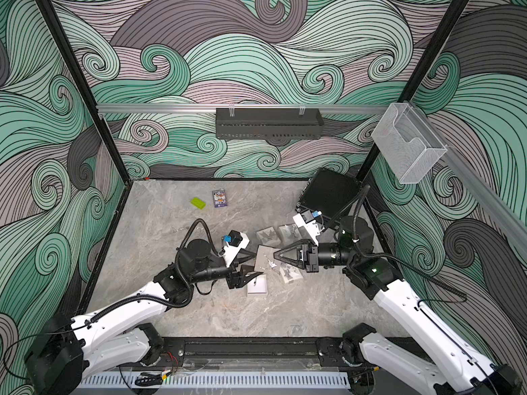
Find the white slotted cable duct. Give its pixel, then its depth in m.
(325, 379), 0.713 m
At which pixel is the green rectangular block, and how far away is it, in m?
(196, 201), 1.125 m
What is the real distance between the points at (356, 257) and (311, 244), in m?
0.102
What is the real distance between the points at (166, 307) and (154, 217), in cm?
60.2
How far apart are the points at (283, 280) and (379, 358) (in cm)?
35.7
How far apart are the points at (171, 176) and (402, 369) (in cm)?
111.9
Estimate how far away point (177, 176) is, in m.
1.258
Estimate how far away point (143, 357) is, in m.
0.627
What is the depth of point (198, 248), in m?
0.579
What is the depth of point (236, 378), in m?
0.713
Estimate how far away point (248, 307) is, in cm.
84.3
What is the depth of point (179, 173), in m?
1.237
